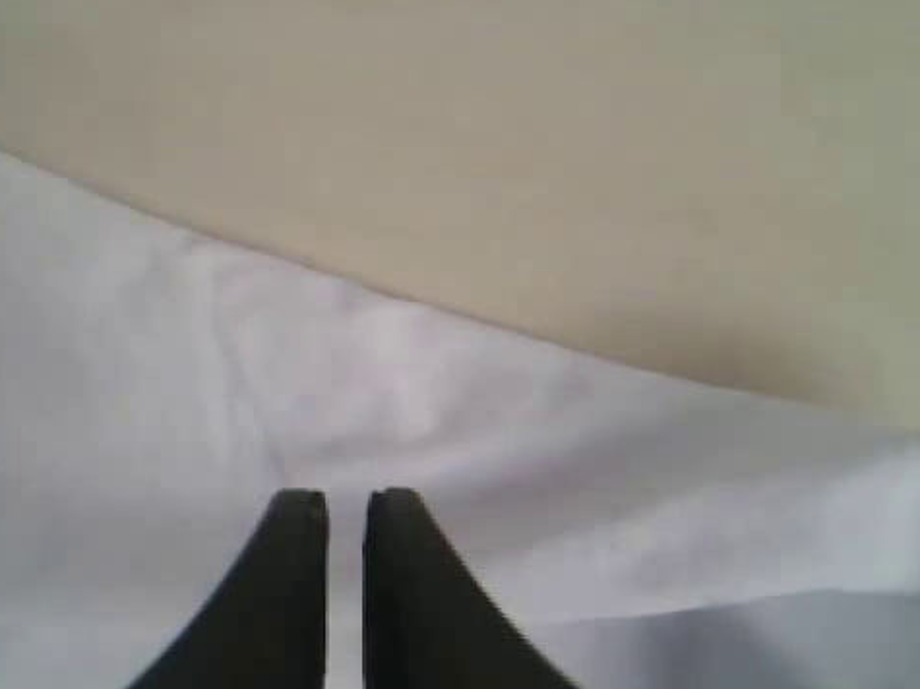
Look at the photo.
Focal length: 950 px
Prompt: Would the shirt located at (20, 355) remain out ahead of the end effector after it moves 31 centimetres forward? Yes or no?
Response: No.

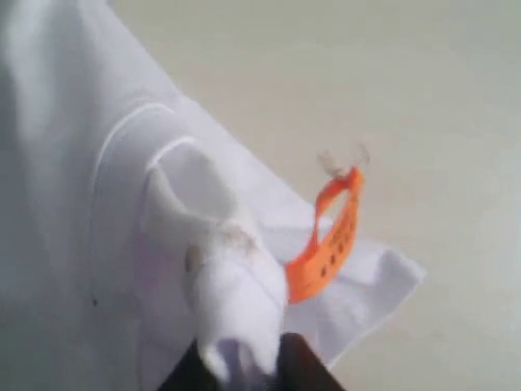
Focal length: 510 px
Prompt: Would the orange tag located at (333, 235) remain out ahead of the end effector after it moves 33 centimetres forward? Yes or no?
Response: No.

